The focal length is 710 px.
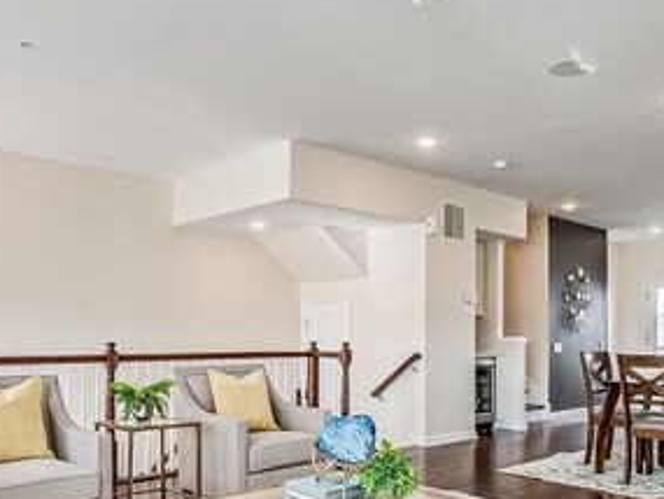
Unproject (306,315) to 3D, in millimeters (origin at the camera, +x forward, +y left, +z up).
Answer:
(7929, 285, -770)

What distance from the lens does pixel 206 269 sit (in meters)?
7.25

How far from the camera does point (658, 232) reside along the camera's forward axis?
408 inches

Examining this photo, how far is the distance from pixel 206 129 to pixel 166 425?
2274mm

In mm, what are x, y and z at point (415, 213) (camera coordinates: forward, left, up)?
(6731, -790, 313)

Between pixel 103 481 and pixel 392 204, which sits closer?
pixel 103 481

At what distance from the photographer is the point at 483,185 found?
733cm

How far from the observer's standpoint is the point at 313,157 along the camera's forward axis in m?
5.82

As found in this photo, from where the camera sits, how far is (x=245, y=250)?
25.0 feet

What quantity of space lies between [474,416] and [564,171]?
8.60 feet

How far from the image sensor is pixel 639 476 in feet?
16.7

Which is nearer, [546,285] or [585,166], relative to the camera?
[585,166]

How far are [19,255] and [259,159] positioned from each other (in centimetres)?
218

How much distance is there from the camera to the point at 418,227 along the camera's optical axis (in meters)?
6.83

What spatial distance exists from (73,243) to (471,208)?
3.89 m

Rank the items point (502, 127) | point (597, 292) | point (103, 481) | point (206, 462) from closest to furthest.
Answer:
point (103, 481)
point (206, 462)
point (502, 127)
point (597, 292)

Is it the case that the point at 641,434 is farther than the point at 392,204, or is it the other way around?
the point at 392,204

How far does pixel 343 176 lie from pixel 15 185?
9.02ft

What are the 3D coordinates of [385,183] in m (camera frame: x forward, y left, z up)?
(6.45, -0.48, 0.57)

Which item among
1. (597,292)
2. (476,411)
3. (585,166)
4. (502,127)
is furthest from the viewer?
(597,292)

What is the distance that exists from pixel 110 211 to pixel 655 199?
5753 mm

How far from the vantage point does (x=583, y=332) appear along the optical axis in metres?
9.63

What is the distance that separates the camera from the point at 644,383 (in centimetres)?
487
